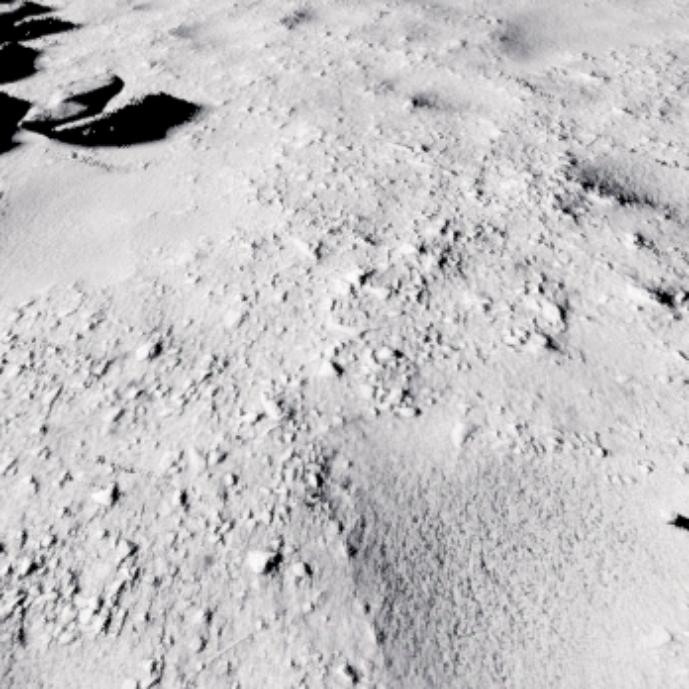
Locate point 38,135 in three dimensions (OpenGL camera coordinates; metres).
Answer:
(-2.05, 1.40, -3.92)

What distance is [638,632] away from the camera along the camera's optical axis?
161 cm

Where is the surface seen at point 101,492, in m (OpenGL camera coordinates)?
(-0.74, -0.44, -1.90)

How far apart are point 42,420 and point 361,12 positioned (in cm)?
492

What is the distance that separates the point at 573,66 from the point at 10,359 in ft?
13.0

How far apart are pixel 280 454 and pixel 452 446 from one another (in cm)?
52

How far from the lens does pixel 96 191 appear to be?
332cm

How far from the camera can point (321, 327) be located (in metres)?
2.42

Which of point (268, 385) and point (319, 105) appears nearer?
point (268, 385)

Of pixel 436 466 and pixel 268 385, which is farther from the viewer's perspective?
pixel 268 385

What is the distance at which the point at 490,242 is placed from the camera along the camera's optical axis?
2795 mm

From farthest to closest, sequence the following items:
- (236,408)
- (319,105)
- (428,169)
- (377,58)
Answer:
(377,58), (319,105), (428,169), (236,408)

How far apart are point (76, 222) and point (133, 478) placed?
1709 millimetres

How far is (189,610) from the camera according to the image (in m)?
1.64

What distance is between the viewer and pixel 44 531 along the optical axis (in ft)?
5.94

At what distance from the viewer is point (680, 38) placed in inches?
183

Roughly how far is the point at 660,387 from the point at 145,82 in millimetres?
4074

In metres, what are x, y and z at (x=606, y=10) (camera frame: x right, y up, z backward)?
(2.15, 2.77, -5.22)

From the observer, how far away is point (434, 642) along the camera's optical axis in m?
1.59

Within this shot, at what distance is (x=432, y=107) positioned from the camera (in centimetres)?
393

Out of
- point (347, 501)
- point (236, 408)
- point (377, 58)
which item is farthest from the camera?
point (377, 58)

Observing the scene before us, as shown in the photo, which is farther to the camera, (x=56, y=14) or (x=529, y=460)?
(x=56, y=14)

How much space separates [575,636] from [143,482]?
3.96ft
